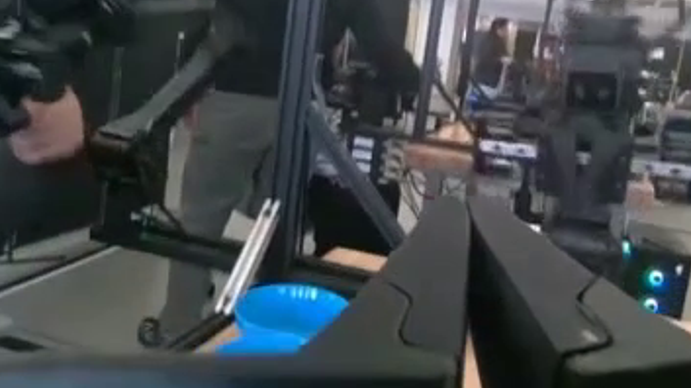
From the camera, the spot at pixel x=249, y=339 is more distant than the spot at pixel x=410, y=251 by 45.3 cm.
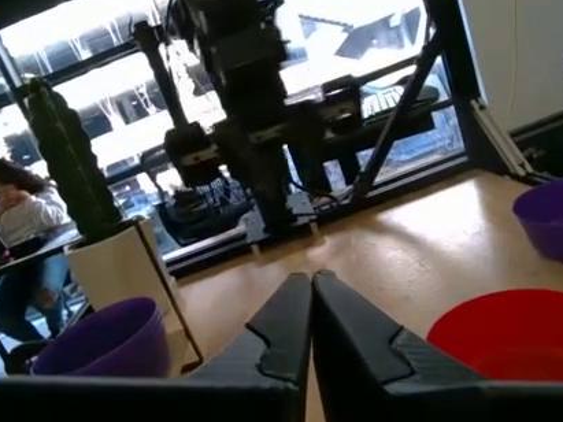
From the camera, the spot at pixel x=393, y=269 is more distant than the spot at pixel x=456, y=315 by 20.3 cm.
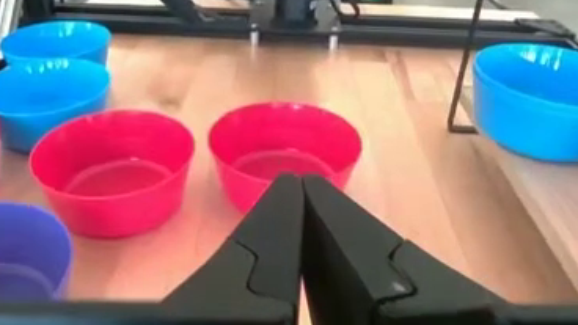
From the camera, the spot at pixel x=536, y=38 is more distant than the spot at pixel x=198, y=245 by 27.2 cm.
